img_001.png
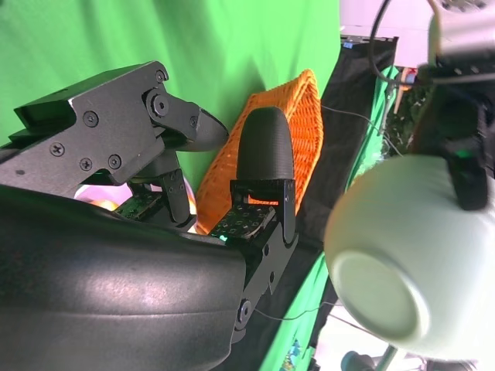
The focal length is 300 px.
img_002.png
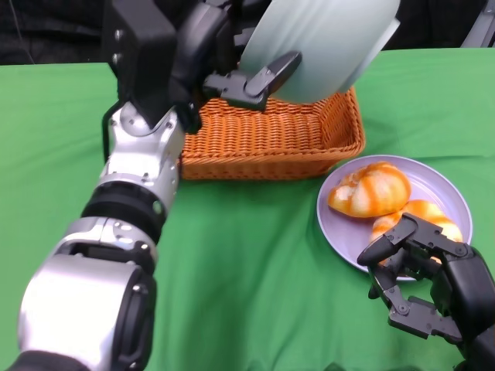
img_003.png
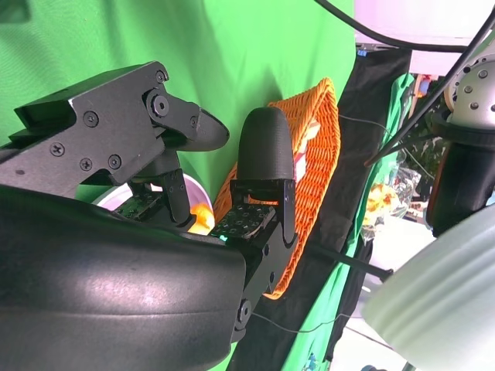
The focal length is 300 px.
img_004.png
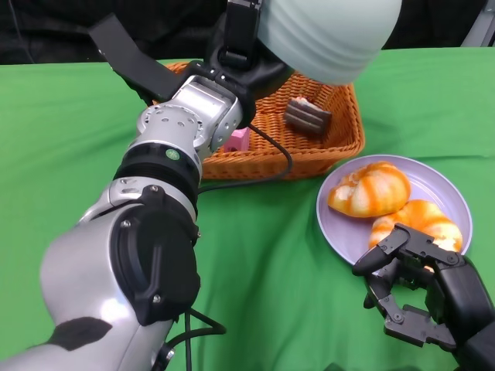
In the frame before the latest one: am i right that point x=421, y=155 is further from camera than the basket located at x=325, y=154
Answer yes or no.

yes

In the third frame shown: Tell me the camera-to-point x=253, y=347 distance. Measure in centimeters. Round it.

About 77 cm.

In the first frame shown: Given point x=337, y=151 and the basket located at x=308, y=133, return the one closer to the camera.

The basket located at x=308, y=133 is nearer the lens.

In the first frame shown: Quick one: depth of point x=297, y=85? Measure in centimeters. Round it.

39 cm.

